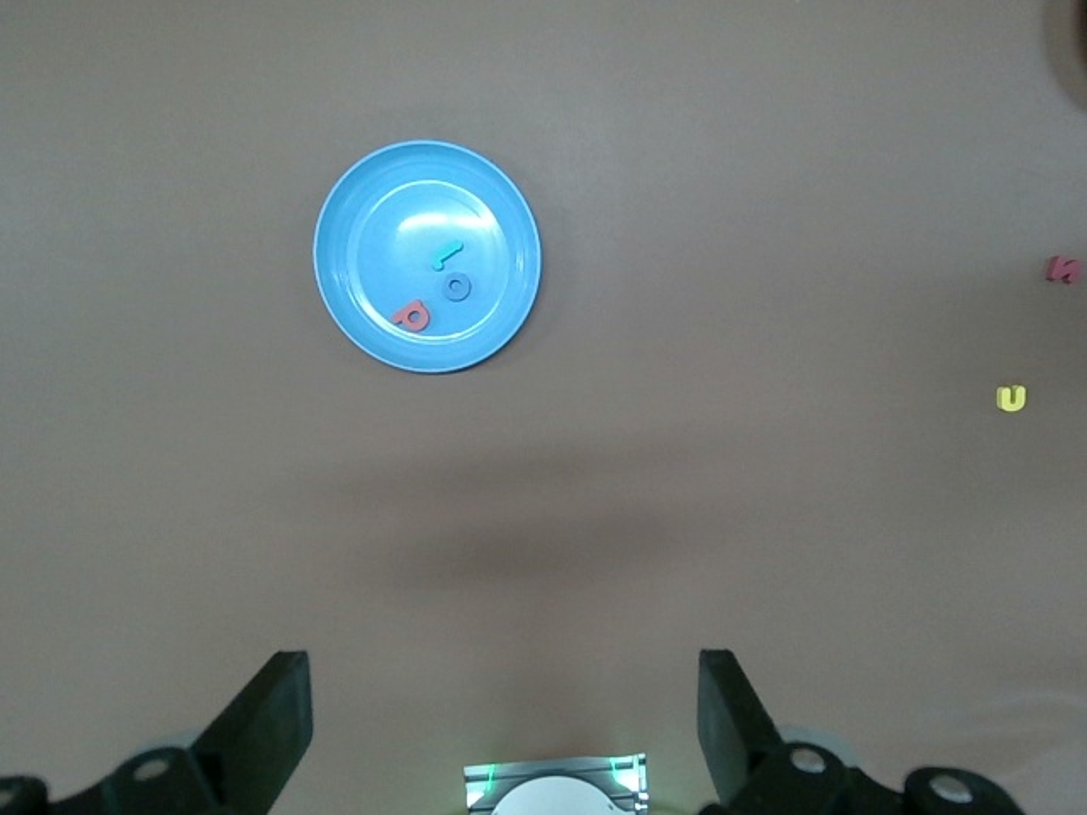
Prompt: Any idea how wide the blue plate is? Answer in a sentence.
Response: My estimate is 7.8 inches.

